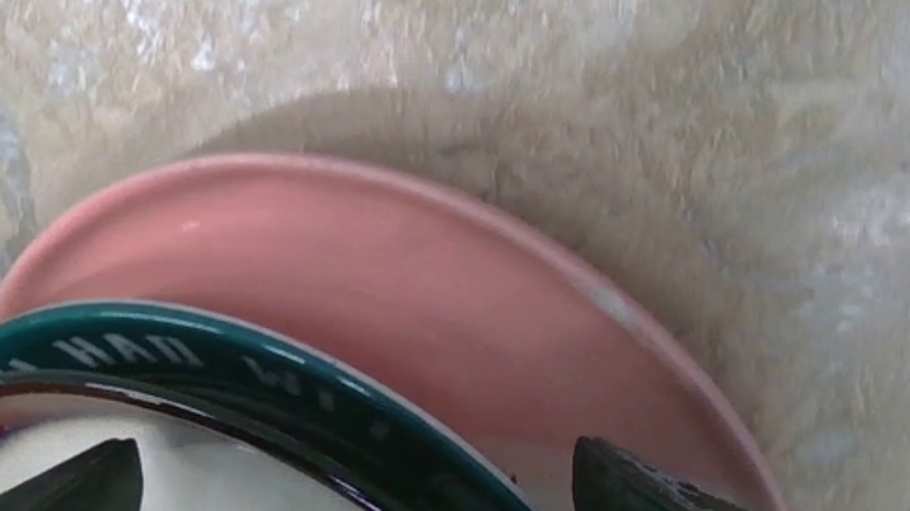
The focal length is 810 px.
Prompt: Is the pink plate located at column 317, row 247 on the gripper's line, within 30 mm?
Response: yep

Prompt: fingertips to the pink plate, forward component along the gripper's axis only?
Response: Close to 38 mm.

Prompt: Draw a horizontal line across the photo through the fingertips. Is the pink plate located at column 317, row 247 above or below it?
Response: In the photo, the pink plate located at column 317, row 247 is above the fingertips.

